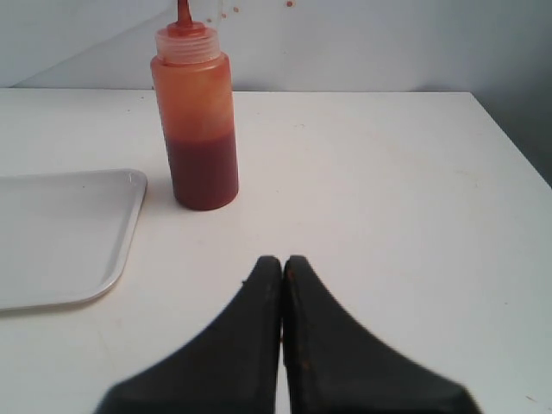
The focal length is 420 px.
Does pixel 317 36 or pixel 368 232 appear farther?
pixel 317 36

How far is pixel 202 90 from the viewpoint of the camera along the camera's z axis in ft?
1.283

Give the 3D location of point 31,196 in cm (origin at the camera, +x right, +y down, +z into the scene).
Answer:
(-27.2, 0.6, 48.0)

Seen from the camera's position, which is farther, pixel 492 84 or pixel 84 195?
pixel 492 84

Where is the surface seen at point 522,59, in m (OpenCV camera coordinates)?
(0.423, -0.224, 0.734)

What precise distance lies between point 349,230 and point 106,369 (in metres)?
0.251

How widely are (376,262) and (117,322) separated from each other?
22.9 cm

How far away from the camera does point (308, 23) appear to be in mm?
729

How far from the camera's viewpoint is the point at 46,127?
25.65 inches

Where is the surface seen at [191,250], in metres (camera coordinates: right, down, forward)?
(-0.080, 0.057, 0.409)

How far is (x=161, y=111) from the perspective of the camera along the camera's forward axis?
413mm

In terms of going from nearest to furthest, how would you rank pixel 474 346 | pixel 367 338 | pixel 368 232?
pixel 367 338
pixel 474 346
pixel 368 232

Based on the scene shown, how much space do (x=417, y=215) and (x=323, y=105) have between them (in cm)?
33.4

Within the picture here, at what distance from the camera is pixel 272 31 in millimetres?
741

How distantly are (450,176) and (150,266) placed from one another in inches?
14.48

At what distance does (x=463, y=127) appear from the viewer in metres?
0.652

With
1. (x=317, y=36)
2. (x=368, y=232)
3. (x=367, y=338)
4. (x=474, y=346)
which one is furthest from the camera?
(x=317, y=36)

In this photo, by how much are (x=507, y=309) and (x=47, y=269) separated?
1.292ft

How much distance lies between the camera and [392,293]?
0.363 meters

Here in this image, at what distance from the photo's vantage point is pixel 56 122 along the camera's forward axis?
2.192ft

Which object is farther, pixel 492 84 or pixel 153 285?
pixel 492 84

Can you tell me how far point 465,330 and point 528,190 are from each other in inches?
9.82

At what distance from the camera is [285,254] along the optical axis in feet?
1.329
